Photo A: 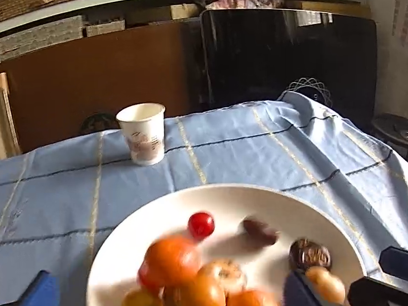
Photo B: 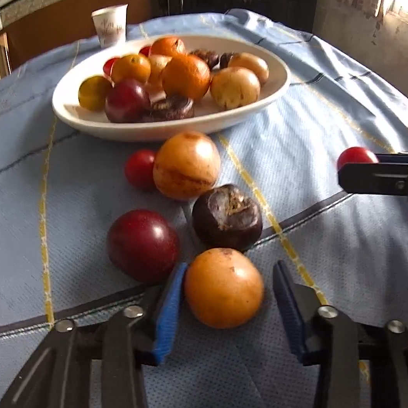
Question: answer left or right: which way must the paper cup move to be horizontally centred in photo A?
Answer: right

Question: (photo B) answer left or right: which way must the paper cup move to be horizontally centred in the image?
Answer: right

